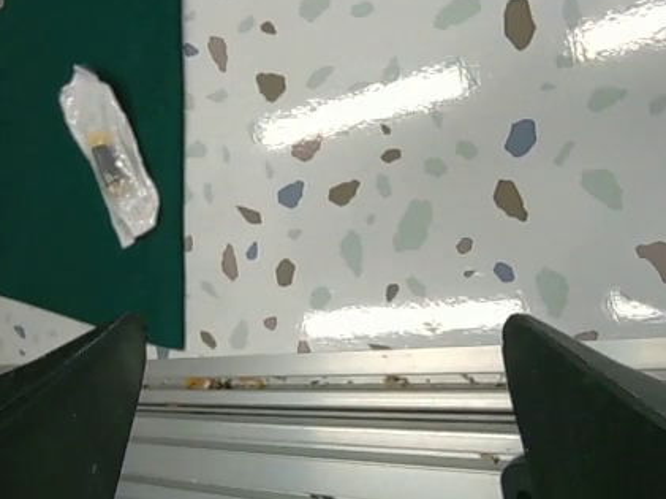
Give me the range from the camera to the point at (315,479).
[A] 72 cm
[B] 34 cm
[C] 151 cm
Answer:
B
Is the point at (301,228) at less than 10 cm from the camera?
[A] Yes
[B] No
Answer:
B
How far away does the point at (158,100) sit from the point where this was shot?
[A] 36 cm
[B] 59 cm
[C] 96 cm
Answer:
A
Please tell me whether the point at (70,388) or the point at (11,190) is farther from the camera.
[A] the point at (70,388)
[B] the point at (11,190)
Answer:
B
Estimate the camera's range to the point at (394,491).
[A] 31 cm
[B] 19 cm
[C] 12 cm
Answer:
A
I want to know how far the point at (90,113) is from the point at (394,491).
[A] 18 cm
[B] 11 cm
[C] 45 cm
[D] 29 cm
Answer:
D
What is the distance between the camera and the point at (90,113)?
[A] 39 cm
[B] 61 cm
[C] 25 cm
[D] 95 cm
Answer:
A
Straight-line distance, the point at (11,190) to the point at (301,228)?
[A] 48 cm
[B] 88 cm
[C] 26 cm
Answer:
C
